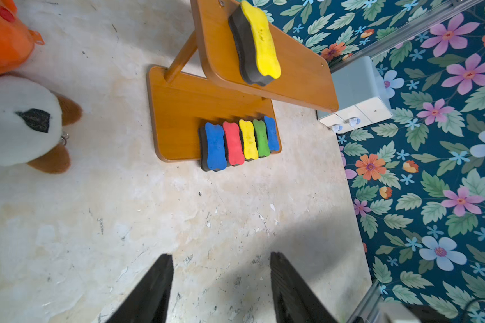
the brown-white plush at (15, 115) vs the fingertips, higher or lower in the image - Higher.
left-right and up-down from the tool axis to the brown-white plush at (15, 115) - Left: 17.5 centimetres, up: 4.6 centimetres.
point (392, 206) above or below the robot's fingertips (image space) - Above.
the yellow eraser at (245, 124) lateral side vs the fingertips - Right.
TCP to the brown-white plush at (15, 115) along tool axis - 9.2 centimetres.
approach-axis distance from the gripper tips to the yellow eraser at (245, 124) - 27.4 centimetres.
